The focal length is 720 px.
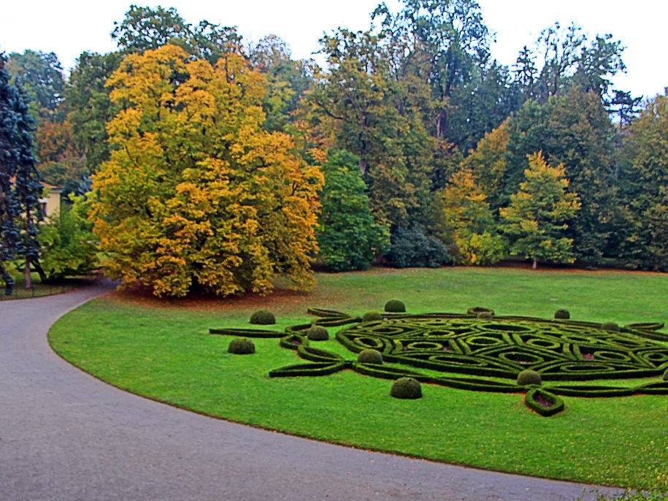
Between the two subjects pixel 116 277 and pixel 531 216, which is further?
pixel 531 216

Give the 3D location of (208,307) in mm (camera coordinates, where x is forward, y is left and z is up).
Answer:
(34787, 6087, -2775)

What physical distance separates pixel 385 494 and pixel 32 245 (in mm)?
30379

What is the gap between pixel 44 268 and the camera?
39.0 m

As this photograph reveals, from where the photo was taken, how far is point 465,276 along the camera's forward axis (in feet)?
176

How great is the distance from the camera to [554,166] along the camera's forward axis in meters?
62.5

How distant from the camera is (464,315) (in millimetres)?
32746

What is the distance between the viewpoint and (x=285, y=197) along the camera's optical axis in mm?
38426

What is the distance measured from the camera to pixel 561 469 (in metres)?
14.1

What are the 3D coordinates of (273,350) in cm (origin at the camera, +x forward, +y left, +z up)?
(2504, 211, -350)

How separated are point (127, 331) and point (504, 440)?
16622 mm

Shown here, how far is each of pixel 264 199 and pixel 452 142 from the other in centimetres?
4697

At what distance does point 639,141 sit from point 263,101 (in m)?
37.1

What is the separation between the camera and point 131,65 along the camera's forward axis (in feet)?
155

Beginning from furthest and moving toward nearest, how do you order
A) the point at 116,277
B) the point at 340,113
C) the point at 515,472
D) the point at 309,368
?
the point at 340,113 > the point at 116,277 > the point at 309,368 > the point at 515,472

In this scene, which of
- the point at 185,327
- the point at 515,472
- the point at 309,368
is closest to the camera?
the point at 515,472

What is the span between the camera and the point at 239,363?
75.3 feet

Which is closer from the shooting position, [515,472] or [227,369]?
[515,472]

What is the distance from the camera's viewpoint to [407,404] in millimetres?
18738

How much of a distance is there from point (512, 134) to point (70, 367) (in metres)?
52.7

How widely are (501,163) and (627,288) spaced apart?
20584 mm

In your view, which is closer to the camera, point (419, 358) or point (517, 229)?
point (419, 358)

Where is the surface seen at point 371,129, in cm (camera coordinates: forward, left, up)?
(5739, -304, 970)
